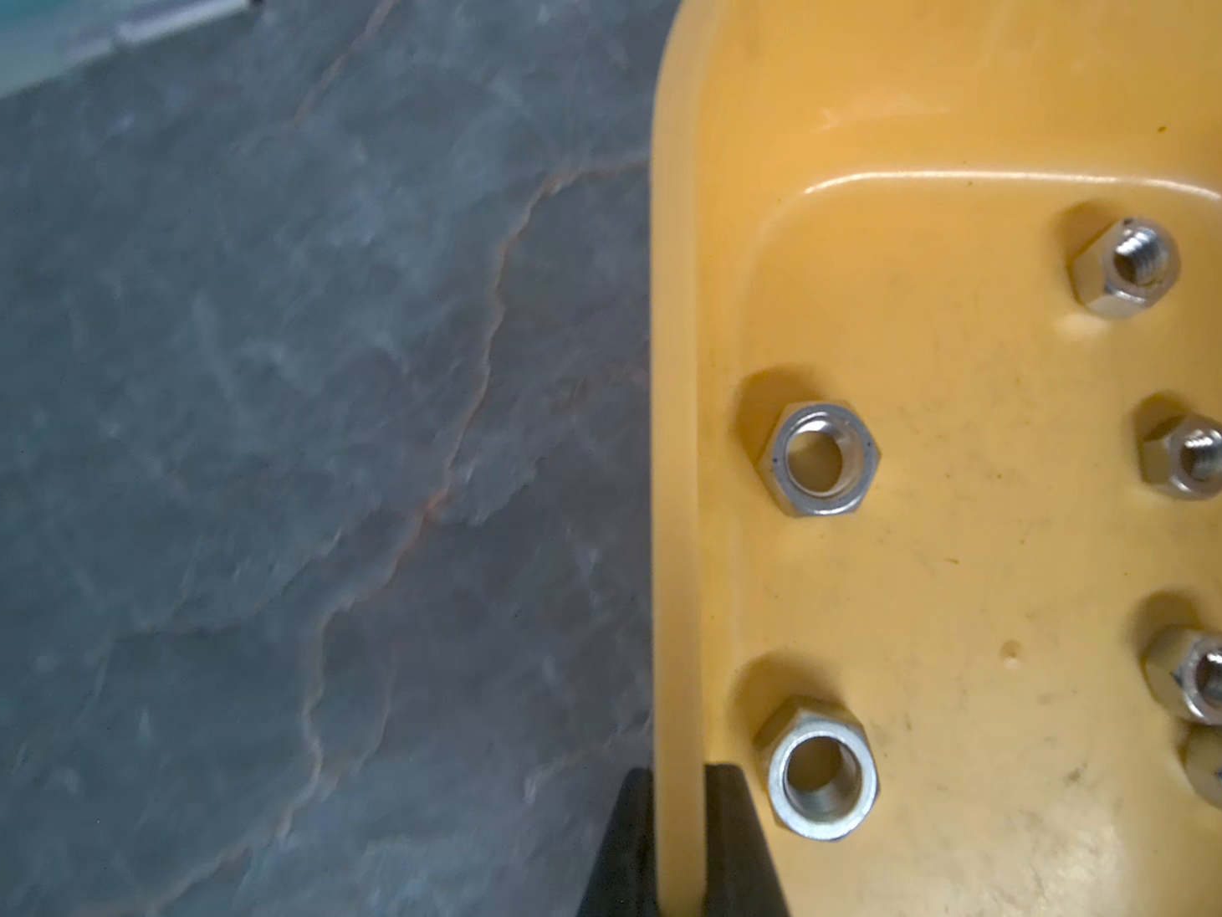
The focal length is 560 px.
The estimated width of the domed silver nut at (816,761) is 2 cm.
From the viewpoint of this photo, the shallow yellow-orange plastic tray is 13 cm away.
